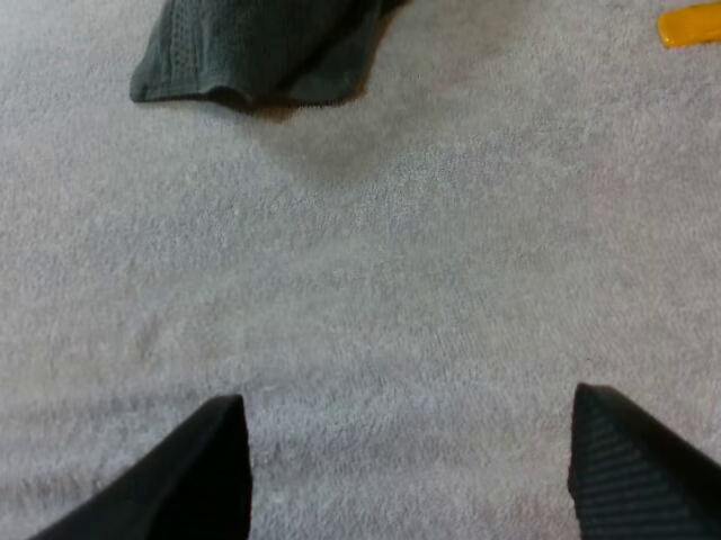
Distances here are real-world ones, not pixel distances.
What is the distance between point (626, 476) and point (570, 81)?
0.326m

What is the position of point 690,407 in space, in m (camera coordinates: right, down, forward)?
(0.123, 0.049, 0.266)

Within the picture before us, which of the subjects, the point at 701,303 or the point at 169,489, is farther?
the point at 701,303

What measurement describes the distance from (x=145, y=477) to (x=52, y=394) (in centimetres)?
30.6

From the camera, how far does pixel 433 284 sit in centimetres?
33.0

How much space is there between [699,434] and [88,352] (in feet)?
0.960

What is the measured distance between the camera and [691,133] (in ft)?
1.111

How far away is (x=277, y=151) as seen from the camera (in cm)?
41.5

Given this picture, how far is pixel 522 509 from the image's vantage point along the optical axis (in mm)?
261

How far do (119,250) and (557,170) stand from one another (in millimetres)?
250

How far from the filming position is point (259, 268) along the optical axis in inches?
14.41

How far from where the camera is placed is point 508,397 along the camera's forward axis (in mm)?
287

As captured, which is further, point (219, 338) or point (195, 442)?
point (219, 338)

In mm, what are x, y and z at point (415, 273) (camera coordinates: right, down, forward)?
(23, -3, 336)

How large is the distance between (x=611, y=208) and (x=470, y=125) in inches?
3.80

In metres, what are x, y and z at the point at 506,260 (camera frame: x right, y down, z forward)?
(0.065, -0.010, 0.326)

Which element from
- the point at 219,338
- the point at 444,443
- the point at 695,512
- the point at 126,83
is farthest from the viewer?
the point at 126,83

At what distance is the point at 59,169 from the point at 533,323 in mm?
339

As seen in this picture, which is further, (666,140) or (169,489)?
(666,140)

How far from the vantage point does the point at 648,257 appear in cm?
30.7

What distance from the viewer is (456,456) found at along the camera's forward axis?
280mm

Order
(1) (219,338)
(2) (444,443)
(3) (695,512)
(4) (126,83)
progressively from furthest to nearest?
(4) (126,83) → (1) (219,338) → (2) (444,443) → (3) (695,512)

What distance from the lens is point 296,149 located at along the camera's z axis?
41.1cm
